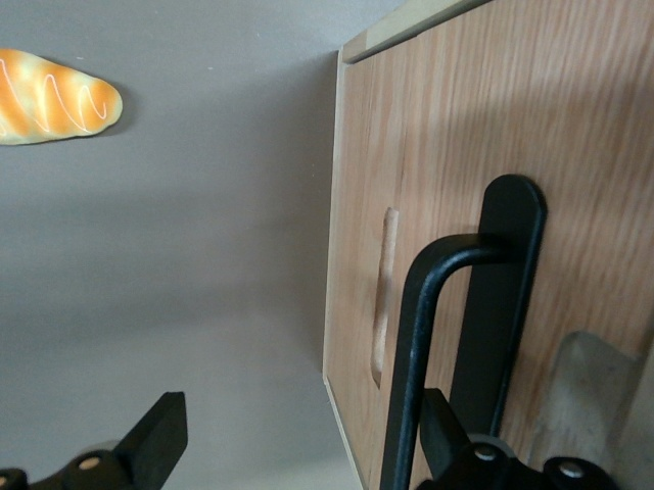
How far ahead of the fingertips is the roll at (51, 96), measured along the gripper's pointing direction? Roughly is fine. Approx. 14cm
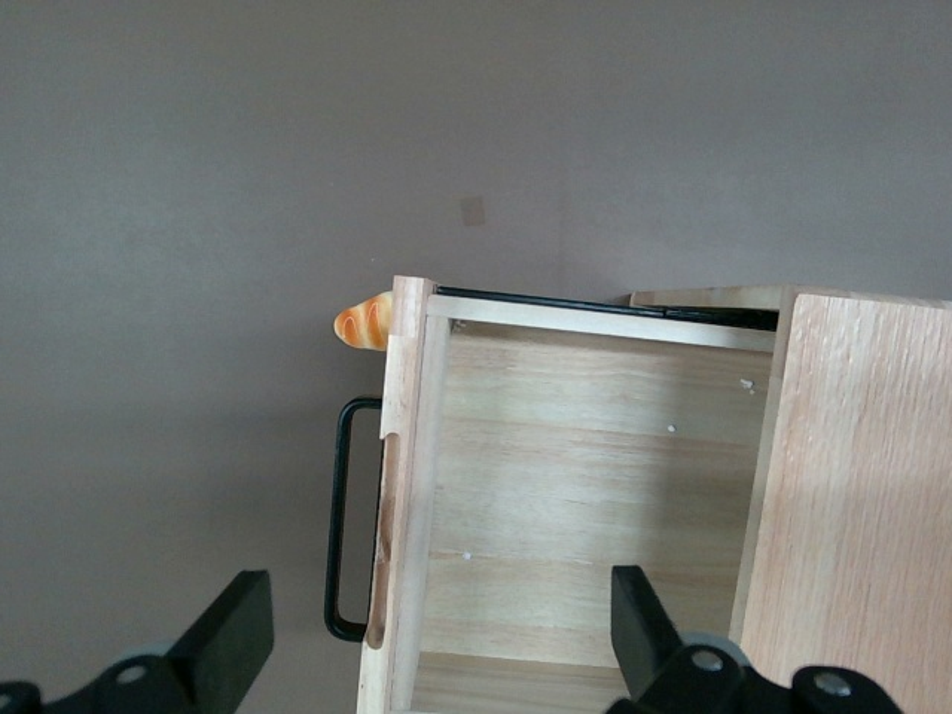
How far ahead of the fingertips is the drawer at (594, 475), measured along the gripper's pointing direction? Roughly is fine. Approx. 26cm
